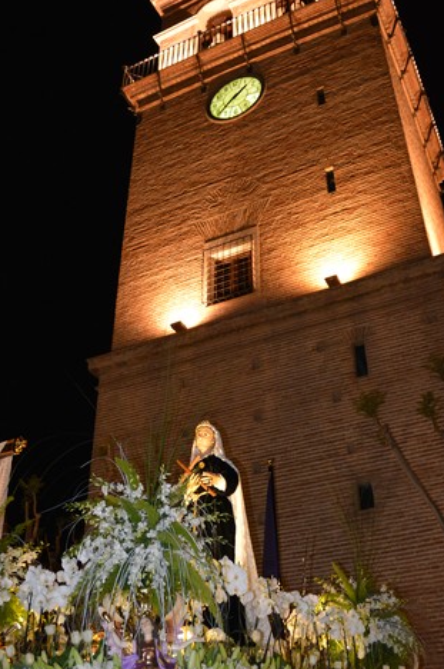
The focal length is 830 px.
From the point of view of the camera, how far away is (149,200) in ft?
67.9

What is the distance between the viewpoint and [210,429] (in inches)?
353

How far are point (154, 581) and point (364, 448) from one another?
377 inches

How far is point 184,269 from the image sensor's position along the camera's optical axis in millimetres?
18711

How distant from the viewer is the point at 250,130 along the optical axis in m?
19.9

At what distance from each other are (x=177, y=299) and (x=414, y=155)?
626 cm

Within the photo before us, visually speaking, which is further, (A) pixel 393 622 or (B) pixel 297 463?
(B) pixel 297 463

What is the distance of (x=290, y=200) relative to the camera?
1804 cm

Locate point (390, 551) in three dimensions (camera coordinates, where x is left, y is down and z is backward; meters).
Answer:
(-2.68, 3.44, -13.28)

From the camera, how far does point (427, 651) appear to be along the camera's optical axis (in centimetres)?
1225

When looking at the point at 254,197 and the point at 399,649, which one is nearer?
the point at 399,649

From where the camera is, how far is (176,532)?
5448 millimetres

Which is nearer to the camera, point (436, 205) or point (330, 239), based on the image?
point (330, 239)

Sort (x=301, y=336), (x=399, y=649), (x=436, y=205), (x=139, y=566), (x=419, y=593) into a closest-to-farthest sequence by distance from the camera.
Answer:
(x=139, y=566), (x=399, y=649), (x=419, y=593), (x=301, y=336), (x=436, y=205)

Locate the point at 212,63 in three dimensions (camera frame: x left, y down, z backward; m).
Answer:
(0.26, -7.01, -21.47)

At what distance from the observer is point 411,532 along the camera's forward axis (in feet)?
43.5

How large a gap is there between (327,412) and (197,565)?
9.77 metres

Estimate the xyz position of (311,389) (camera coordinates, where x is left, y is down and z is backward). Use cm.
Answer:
(-167, 102, -1543)

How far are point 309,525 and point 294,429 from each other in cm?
181

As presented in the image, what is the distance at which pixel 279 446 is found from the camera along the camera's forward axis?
15199 millimetres

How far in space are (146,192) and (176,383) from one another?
20.2ft

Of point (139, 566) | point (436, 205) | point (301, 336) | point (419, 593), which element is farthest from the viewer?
point (436, 205)

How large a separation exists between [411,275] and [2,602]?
10.7 metres
